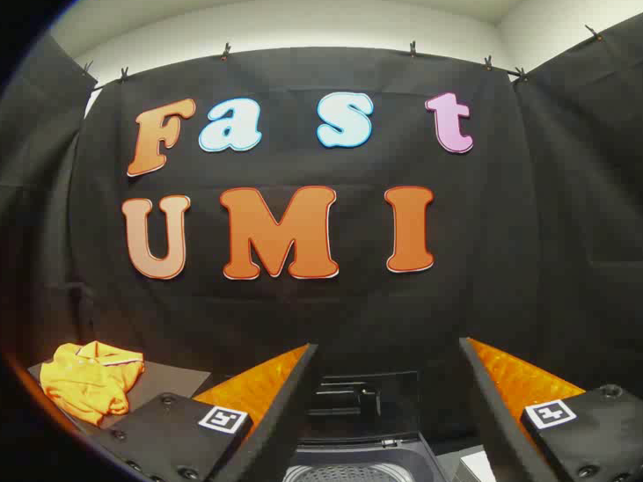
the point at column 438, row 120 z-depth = 0.945 meters.
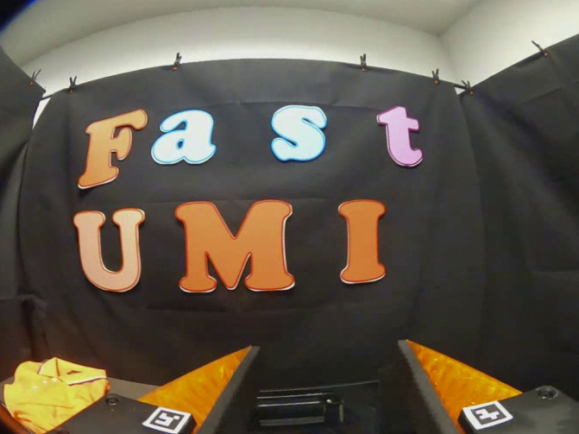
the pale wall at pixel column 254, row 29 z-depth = 1.199 meters.
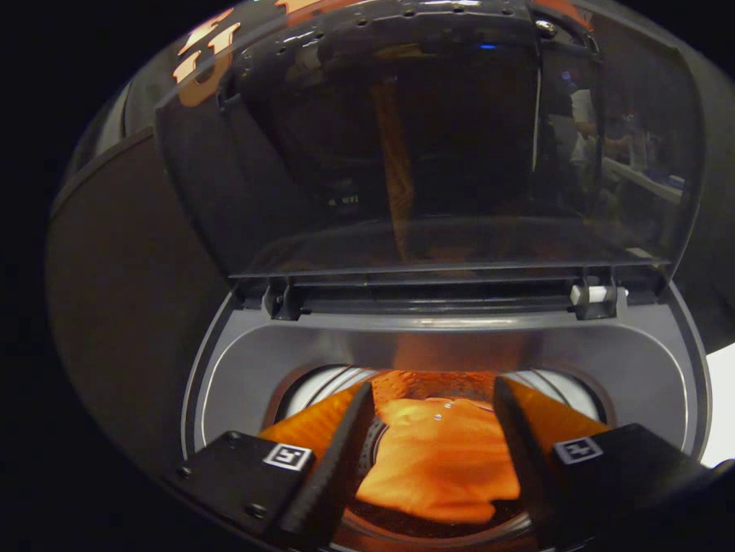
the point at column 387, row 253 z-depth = 0.171 meters.
